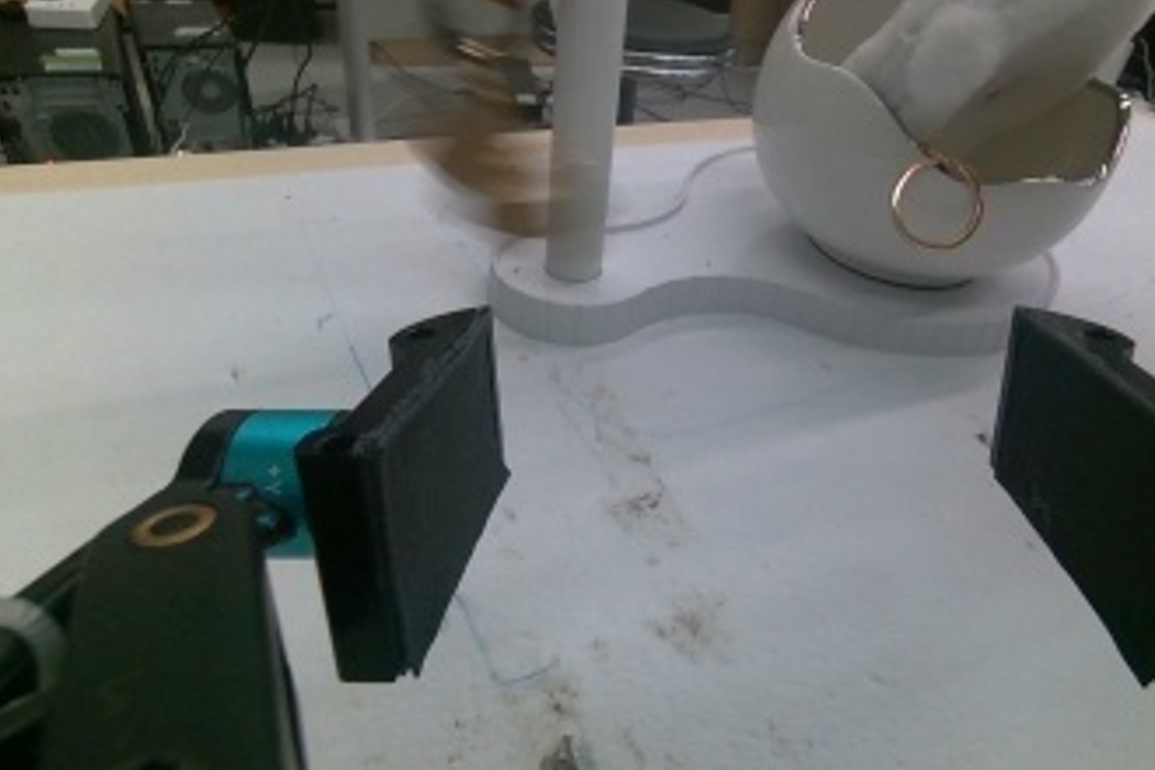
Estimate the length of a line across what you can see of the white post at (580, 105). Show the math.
True span ≈ 1.8 cm
Edges: (553, 104), (612, 107)
Span in pixels = √((612 − 553)² + (107 − 104)²) = 59 px
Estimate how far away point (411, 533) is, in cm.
7.6
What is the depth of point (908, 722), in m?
0.166
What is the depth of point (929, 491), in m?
0.226
